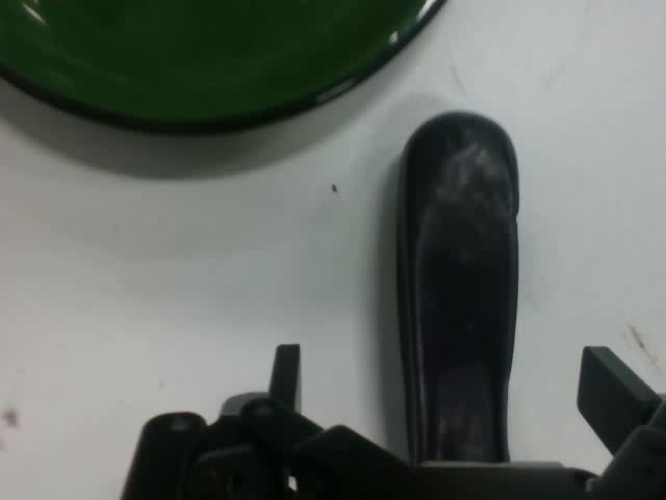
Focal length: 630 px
Prompt: Distance between the surface at column 198, row 203 and the surface at column 236, row 43 please
Give it in mm.
Response: 65mm

Prompt: Distance between the surface at column 492, row 210 and the surface at column 400, row 131 please
Give it in mm.
Response: 53mm

Prompt: Distance between the surface at column 239, row 206 and the surface at column 426, row 140 please
Give it in mm.
Response: 78mm

Prompt: Estimate how far from the lens the surface at column 394, row 150 is. Give it in mm.
Response: 254mm

Prompt: What's the depth to the surface at column 236, row 43 in mm?
Response: 251mm

